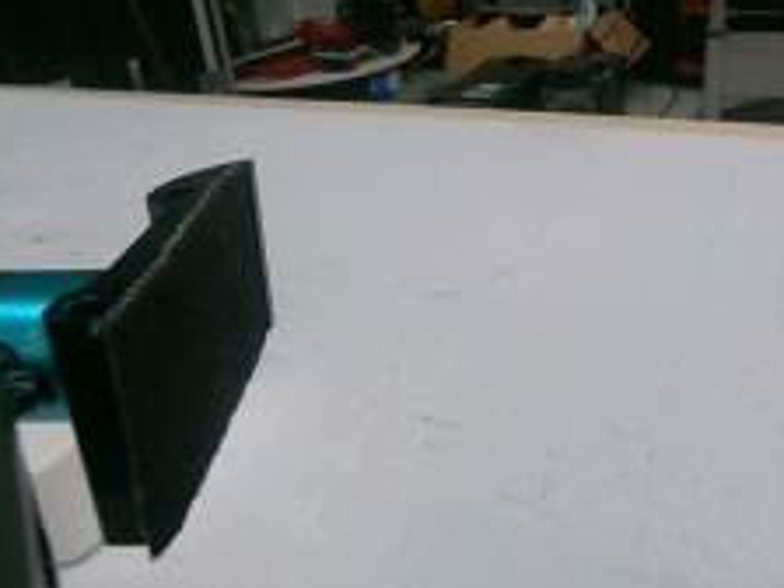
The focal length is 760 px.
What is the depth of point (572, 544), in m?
0.180
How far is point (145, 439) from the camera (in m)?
0.074
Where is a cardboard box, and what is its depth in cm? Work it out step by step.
Position in the image: (505, 29)
Edge pixels: (450, 49), (634, 30)
Size in pixels = √((634 - 450)² + (49 - 30)²) = 185 px
Actual size ≈ 67.5 cm
Depth = focal length × actual size / size in pixels = 760 × 67.5 / 185 = 277.3 cm
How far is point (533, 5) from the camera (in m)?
3.281
